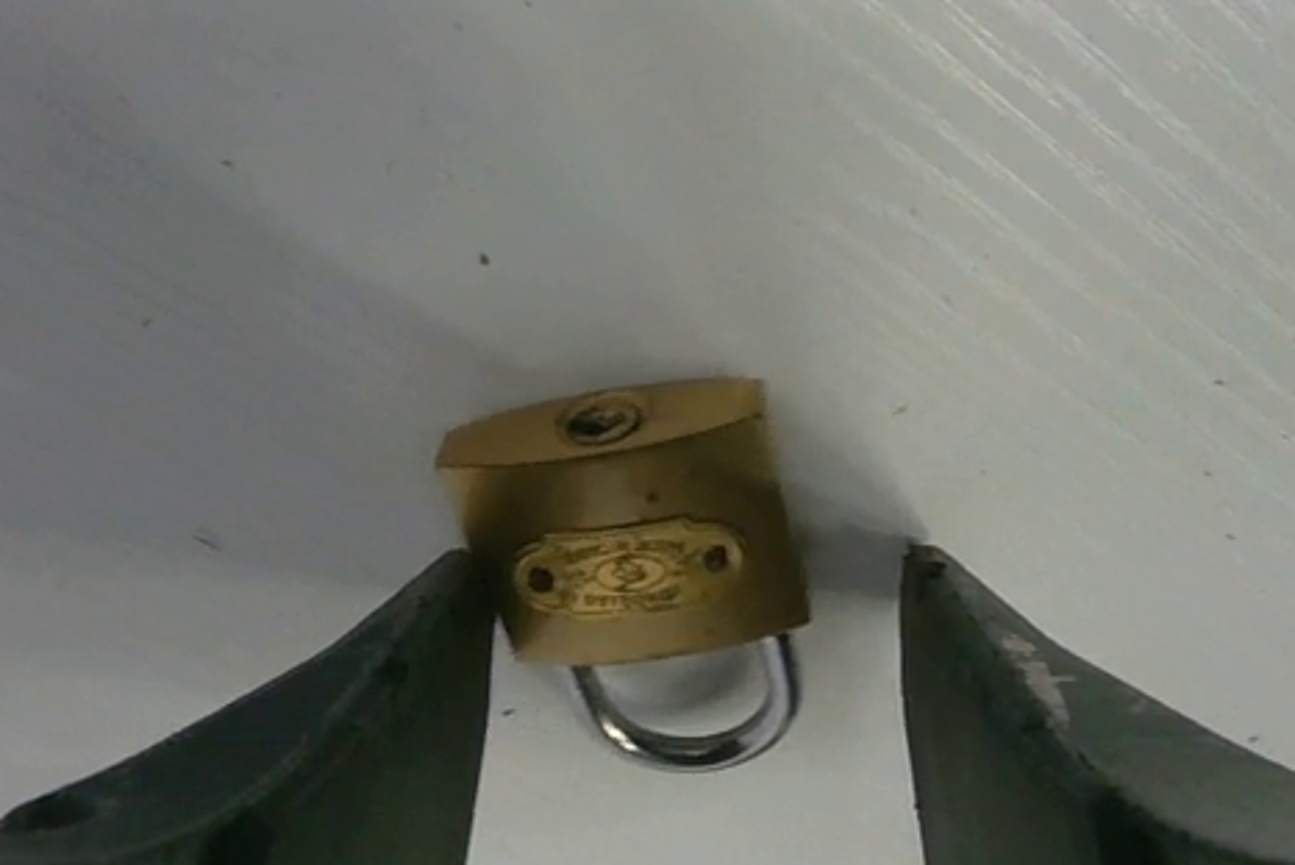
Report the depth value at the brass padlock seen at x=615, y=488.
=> 13.0 cm.
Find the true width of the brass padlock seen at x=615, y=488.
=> About 3.6 cm across.
